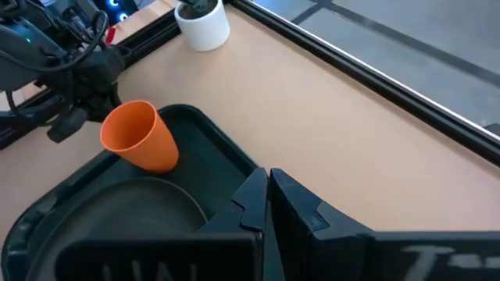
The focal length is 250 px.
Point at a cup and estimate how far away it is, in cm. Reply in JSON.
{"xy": [151, 140], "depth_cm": 34.1}
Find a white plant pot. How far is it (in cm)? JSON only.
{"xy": [205, 30], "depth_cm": 52.8}
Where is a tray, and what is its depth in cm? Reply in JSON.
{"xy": [214, 168], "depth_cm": 40.1}
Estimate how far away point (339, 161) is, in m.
0.362
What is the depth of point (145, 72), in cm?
58.4
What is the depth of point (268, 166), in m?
0.384
